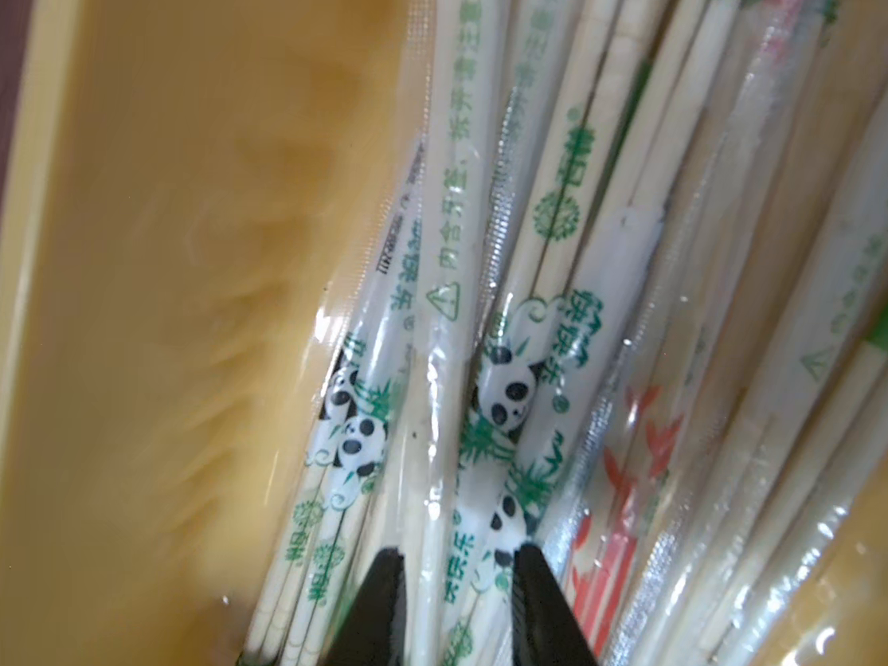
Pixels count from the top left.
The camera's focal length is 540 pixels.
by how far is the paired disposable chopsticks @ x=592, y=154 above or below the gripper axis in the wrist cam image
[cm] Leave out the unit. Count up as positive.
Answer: 6.5
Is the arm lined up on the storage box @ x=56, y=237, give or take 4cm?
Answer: no
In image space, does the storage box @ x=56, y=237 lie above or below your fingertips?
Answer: above
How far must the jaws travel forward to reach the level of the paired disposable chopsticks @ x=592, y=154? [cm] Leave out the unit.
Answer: 3.0
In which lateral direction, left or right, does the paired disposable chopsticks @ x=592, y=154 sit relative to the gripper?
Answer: right
